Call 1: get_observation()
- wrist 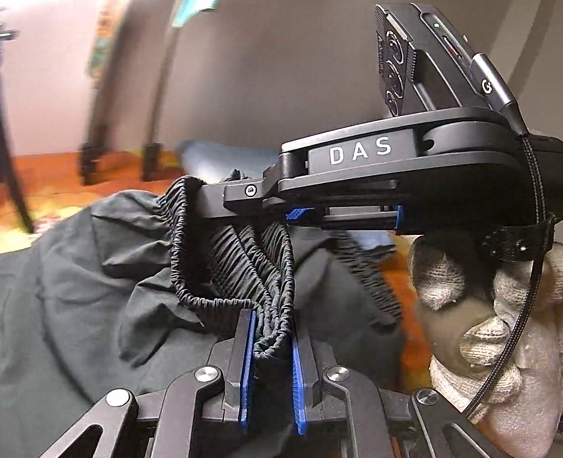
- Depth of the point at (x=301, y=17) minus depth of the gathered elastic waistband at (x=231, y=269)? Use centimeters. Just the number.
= 25.1
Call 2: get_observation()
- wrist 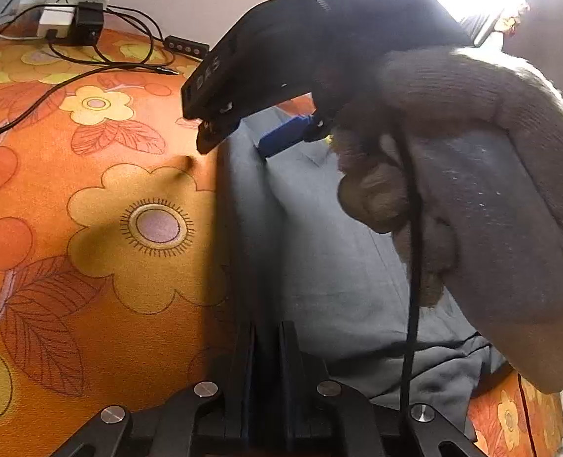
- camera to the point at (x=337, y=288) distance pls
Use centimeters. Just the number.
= 16.8
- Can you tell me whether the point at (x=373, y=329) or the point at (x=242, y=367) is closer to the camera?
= point at (x=242, y=367)
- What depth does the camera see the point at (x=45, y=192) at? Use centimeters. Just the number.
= 12.0
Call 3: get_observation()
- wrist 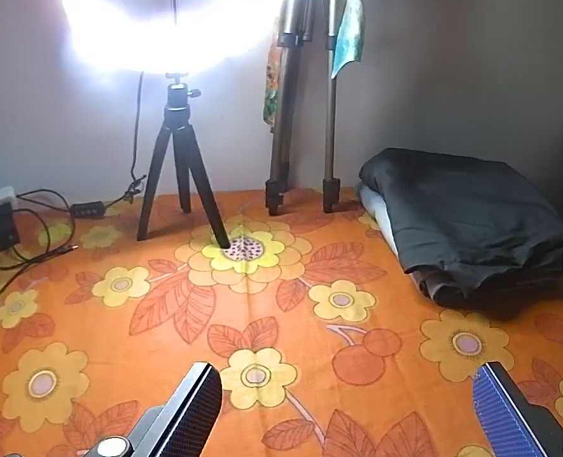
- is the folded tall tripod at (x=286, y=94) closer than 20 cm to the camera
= no
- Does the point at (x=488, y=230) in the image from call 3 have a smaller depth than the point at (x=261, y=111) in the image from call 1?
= yes
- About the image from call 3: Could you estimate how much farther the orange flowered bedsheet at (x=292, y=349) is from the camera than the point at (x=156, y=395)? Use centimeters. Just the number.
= 4.6
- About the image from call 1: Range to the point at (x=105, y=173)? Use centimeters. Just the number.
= 31.6
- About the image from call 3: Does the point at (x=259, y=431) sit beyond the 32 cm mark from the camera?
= no
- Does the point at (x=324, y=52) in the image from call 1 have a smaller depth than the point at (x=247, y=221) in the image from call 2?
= no
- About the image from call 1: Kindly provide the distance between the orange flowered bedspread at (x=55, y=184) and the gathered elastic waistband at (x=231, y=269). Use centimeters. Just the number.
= 28.2
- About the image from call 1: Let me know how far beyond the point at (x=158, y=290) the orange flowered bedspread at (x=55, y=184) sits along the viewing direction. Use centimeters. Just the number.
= 12.0
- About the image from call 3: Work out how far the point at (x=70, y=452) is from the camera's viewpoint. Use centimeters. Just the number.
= 21.9
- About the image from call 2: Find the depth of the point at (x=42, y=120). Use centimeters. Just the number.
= 14.8
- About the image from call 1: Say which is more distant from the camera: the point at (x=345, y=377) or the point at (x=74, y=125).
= point at (x=74, y=125)
